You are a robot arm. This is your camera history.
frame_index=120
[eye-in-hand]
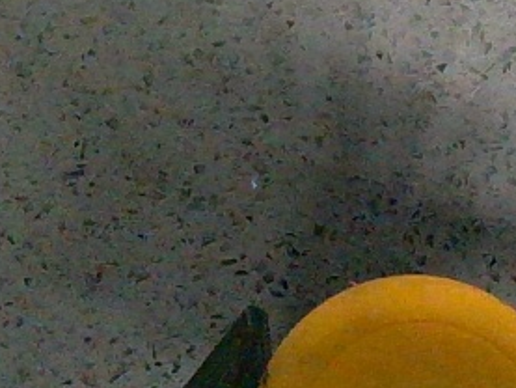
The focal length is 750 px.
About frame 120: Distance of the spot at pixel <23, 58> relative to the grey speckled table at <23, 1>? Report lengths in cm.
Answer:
As the crow flies, the grey speckled table at <23, 1> to the spot at pixel <23, 58> is 1.7 centimeters.
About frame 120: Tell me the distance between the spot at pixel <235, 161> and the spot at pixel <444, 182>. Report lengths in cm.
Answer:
Going straight from the spot at pixel <235, 161> to the spot at pixel <444, 182> covers 4.8 centimeters.
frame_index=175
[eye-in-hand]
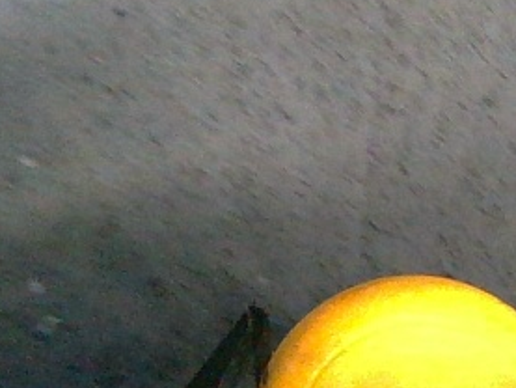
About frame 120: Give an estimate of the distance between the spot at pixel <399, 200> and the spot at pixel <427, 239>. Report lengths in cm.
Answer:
Going straight from the spot at pixel <399, 200> to the spot at pixel <427, 239> covers 1.1 centimeters.
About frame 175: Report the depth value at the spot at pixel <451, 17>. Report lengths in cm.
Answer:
The spot at pixel <451, 17> sits 23.8 centimeters from the camera.
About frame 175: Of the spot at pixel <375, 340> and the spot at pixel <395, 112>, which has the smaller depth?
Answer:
Measured from the camera, the closer of the spot at pixel <375, 340> and the spot at pixel <395, 112> is the spot at pixel <375, 340>.
